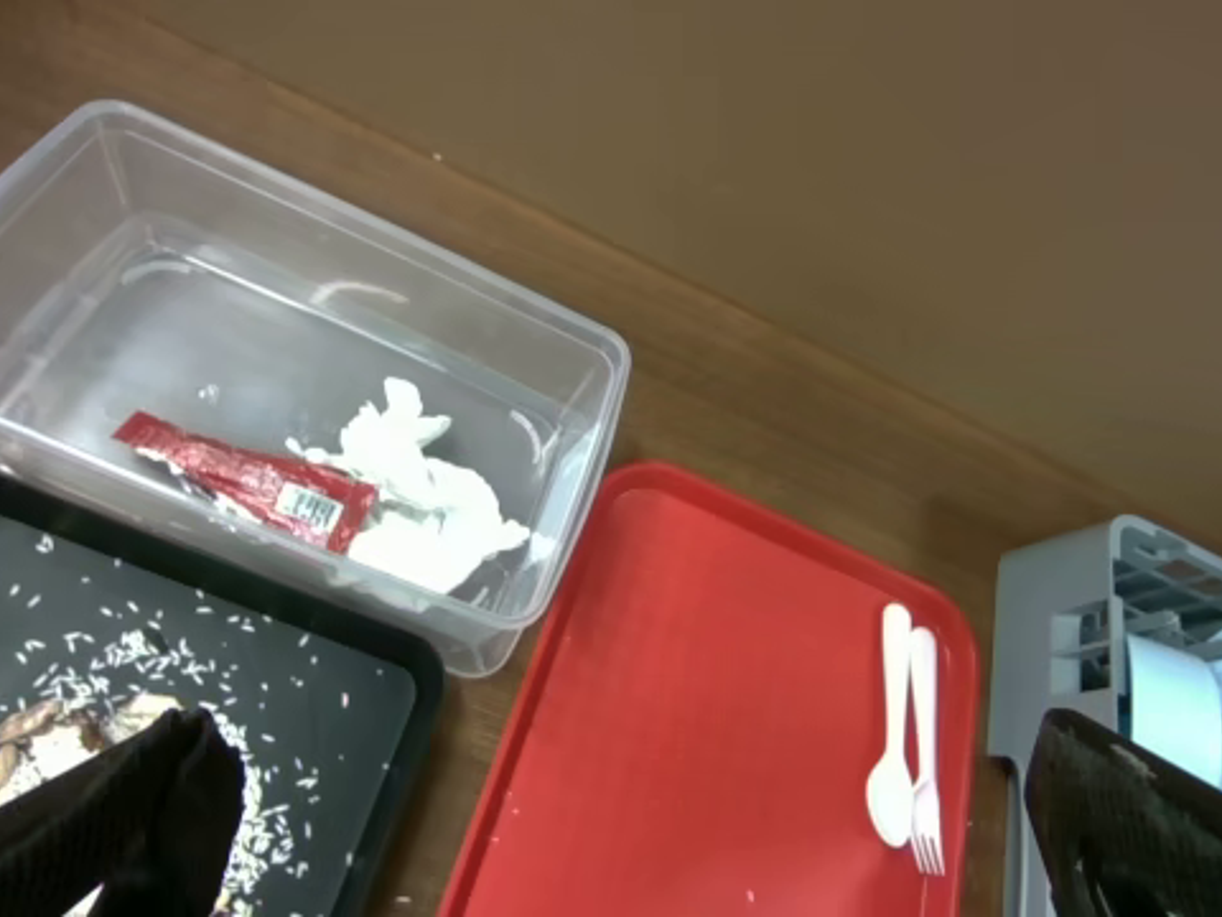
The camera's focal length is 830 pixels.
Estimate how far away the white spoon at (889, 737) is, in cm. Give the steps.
Physical size ≈ 15.4 cm
Edges: (889, 604), (889, 844)
Size in the image = 844 - 604 = 240 px
Depth = focal length * physical size / size in the image = 830 * 15.4 / 240 = 53.3 cm
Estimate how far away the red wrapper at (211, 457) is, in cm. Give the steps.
Physical size ≈ 13.6 cm
Edges: (126, 420), (361, 523)
Size in the image = sqrt((361 - 126)^2 + (523 - 420)^2) = 257 px
Depth = focal length * physical size / size in the image = 830 * 13.6 / 257 = 43.9 cm
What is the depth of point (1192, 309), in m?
0.560
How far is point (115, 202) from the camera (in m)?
0.476
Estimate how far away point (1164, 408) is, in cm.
63.9
